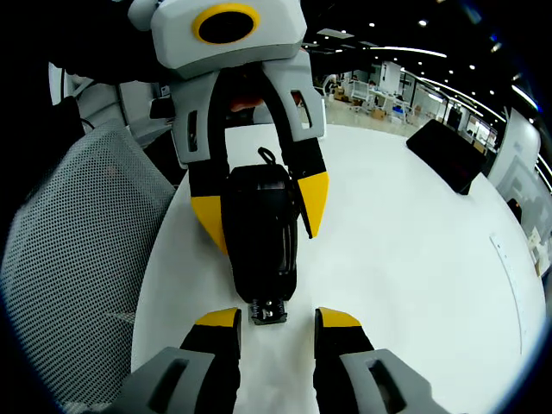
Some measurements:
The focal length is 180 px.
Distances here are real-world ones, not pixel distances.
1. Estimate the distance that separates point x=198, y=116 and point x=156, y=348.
It comes to 7.2 in.
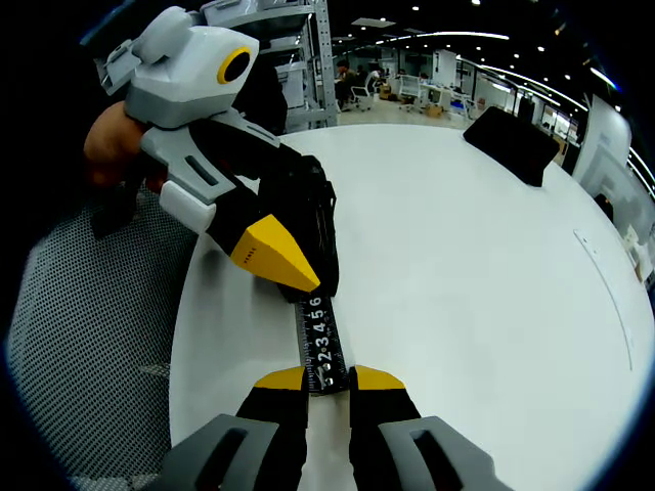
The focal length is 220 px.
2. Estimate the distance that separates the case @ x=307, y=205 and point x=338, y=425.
It comes to 5.6 in.
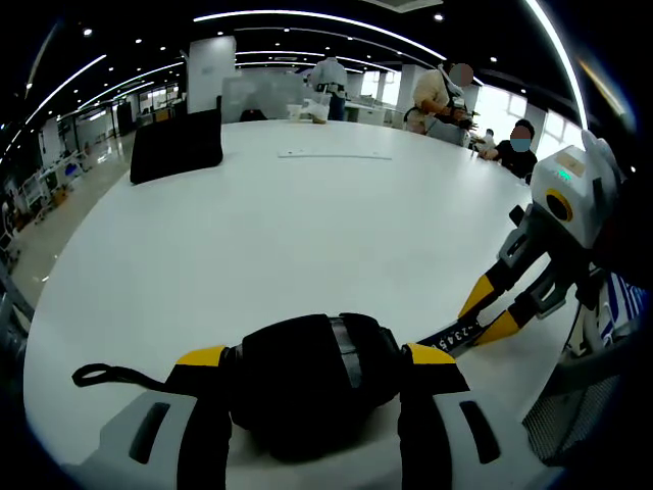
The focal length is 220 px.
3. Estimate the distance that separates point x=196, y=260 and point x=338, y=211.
It comes to 7.6 in.
